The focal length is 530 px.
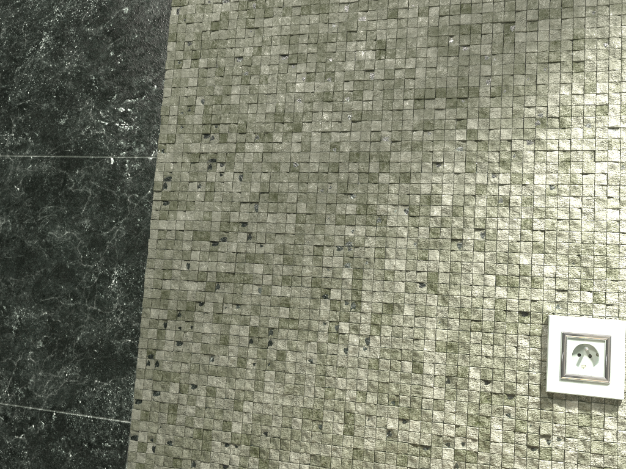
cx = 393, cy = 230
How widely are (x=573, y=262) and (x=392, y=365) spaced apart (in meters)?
0.37

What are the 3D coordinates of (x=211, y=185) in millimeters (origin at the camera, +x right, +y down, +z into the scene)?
(-373, -93, 1100)

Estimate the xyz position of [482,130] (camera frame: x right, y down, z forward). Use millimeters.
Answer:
(165, -184, 982)

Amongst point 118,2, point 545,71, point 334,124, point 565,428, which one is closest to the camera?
point 565,428

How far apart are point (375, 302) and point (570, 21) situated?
624 millimetres

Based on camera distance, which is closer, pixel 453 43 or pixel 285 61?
pixel 453 43

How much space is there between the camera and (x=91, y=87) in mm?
1197

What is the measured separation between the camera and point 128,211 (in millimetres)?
1140

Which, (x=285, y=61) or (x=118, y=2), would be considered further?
(x=118, y=2)

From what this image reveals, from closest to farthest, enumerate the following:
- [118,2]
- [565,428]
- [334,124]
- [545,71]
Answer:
[565,428] < [545,71] < [334,124] < [118,2]

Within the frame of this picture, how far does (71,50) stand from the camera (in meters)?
1.22

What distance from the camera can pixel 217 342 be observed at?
41.6 inches

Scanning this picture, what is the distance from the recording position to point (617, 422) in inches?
34.7

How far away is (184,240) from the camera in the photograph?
1097 millimetres

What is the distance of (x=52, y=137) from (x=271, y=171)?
21.6 inches

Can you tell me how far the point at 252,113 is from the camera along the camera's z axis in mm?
1094

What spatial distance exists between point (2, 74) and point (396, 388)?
3.84 ft

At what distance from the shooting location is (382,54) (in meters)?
1.04

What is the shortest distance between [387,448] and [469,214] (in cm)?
45

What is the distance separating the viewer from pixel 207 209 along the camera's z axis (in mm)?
1096

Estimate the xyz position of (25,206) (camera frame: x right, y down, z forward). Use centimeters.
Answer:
(-83, -6, 120)

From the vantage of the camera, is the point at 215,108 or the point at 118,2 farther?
the point at 118,2

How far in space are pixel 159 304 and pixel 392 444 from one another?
0.55m
